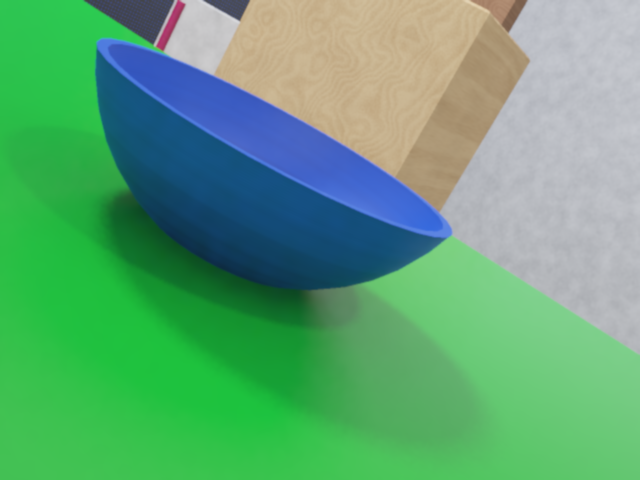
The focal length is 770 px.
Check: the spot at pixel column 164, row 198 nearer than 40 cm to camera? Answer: yep
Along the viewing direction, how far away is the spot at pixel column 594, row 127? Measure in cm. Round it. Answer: 345 cm
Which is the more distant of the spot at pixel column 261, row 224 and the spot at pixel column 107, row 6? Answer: the spot at pixel column 107, row 6
